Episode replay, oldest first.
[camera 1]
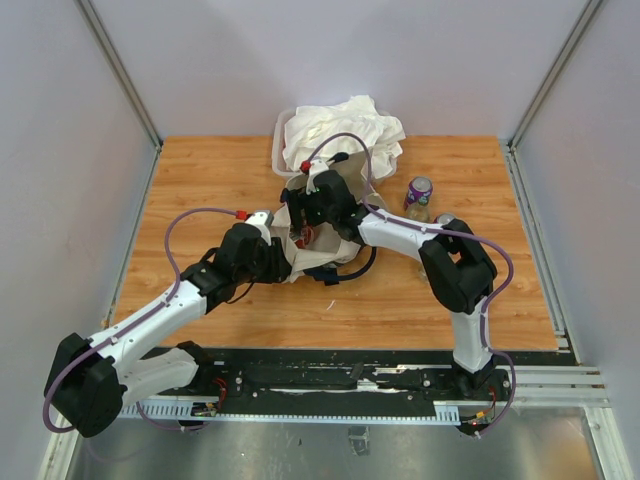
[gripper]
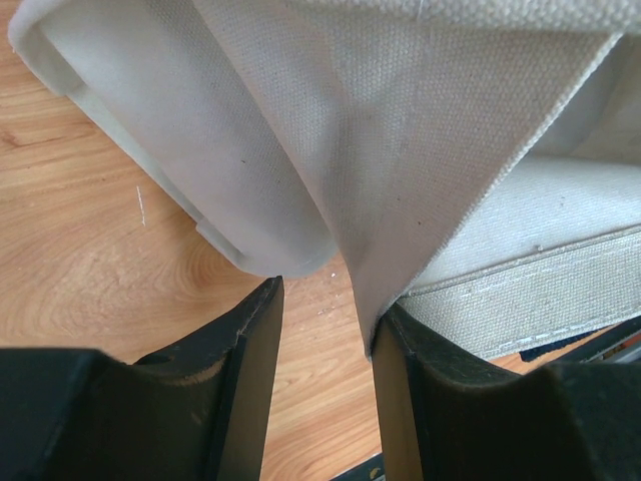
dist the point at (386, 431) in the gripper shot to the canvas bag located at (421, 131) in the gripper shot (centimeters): 7.3
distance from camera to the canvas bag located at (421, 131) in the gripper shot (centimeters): 8.1
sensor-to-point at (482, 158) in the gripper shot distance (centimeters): 7.3
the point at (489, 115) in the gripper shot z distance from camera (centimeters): 7.0
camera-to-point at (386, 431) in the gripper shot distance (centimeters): 9.8
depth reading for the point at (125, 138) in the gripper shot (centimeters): 20.6
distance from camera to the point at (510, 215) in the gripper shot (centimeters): 13.2
